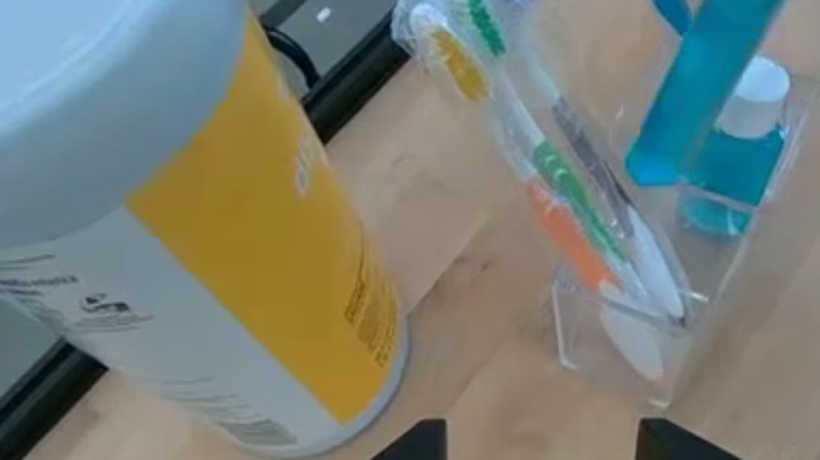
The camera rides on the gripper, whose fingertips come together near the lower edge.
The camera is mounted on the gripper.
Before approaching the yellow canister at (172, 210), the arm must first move 8 cm to the left and 2 cm up.
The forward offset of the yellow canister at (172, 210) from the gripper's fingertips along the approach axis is 7 cm.
